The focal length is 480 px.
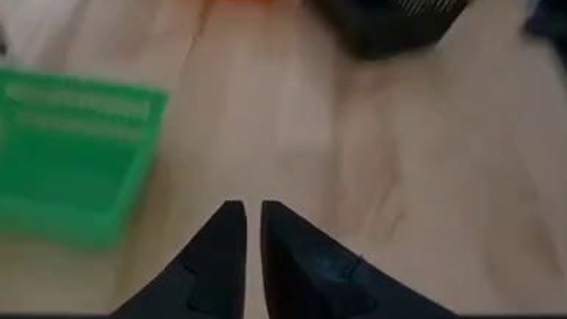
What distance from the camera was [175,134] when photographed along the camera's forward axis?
0.384m

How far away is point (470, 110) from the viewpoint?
42.7cm

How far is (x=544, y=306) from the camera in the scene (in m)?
0.319

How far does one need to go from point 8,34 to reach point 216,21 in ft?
0.718

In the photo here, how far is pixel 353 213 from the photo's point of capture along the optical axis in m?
0.350

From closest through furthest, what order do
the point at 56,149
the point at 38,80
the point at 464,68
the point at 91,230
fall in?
the point at 91,230 → the point at 38,80 → the point at 56,149 → the point at 464,68

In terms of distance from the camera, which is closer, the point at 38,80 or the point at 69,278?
the point at 69,278

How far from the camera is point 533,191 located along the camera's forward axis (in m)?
0.375

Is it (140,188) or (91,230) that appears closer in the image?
(91,230)

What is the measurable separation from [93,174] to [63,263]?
0.077 metres

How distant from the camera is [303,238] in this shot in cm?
8.6

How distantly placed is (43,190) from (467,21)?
1.449 feet

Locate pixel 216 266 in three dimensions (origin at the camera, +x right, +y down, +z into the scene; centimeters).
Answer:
(-1.0, 1.6, 7.2)

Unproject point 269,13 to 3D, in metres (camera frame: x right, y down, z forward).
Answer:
(-0.016, -0.155, 0.505)

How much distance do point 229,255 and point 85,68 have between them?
1.340 ft

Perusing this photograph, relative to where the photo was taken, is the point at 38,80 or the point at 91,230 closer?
the point at 91,230

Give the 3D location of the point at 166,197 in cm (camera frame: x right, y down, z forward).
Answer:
(-8.6, 2.8, 34.3)

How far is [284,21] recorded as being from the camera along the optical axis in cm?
49.6

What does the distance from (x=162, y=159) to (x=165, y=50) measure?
5.48 inches

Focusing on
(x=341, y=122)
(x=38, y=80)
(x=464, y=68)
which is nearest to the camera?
(x=38, y=80)

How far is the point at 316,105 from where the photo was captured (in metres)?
0.418

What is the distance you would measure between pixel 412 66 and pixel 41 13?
38.8 centimetres

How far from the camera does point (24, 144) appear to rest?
0.363 meters
